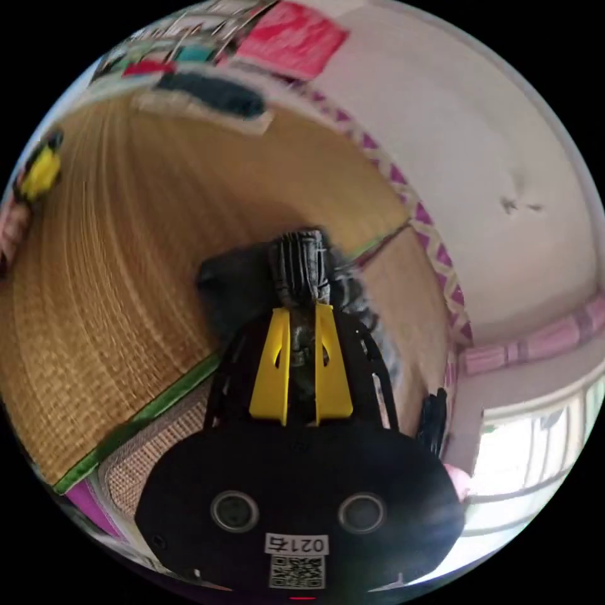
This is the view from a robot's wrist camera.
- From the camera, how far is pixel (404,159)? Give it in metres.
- 0.960 m
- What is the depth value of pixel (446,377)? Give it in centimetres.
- 79.7 cm
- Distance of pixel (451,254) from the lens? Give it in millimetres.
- 1103 mm
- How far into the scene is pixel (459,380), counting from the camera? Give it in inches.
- 43.0 in
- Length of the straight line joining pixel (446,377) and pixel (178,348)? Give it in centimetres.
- 120.1 cm
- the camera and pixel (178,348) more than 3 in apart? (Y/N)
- Y
